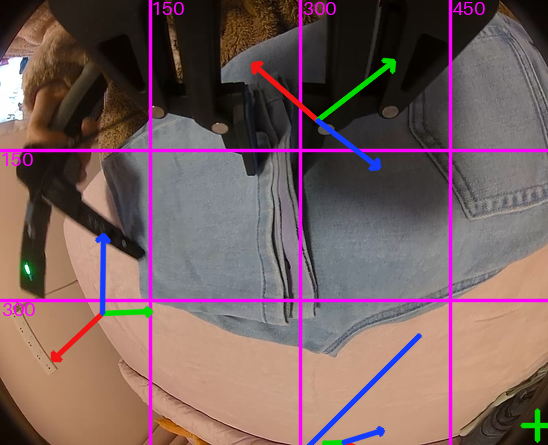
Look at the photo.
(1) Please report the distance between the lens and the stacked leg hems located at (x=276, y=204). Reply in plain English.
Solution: In camera coordinates, the stacked leg hems located at (x=276, y=204) have a depth of 121mm.
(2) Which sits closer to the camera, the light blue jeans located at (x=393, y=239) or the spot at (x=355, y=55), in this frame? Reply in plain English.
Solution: Measured from the camera, the closer of the light blue jeans located at (x=393, y=239) and the spot at (x=355, y=55) is the spot at (x=355, y=55).
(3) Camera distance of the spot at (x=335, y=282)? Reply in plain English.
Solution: The image puts the spot at (x=335, y=282) at a depth of 126mm.
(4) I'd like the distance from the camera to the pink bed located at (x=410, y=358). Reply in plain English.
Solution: The distance from the camera to the pink bed located at (x=410, y=358) is 123mm.
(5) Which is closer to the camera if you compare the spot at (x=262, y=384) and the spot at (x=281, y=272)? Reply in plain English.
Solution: Looking at the spot at (x=262, y=384) and the spot at (x=281, y=272), what sits nearer the lens is the spot at (x=281, y=272).
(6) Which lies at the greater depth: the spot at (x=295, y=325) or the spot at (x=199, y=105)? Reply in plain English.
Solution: Comparing how far the spot at (x=295, y=325) and the spot at (x=199, y=105) are from the camera, the farther is the spot at (x=295, y=325).
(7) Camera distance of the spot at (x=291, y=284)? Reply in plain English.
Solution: In camera coordinates, the spot at (x=291, y=284) has a depth of 133mm.
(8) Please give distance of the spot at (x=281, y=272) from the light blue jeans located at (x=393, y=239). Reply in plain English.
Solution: The spot at (x=281, y=272) and the light blue jeans located at (x=393, y=239) are 72mm apart.
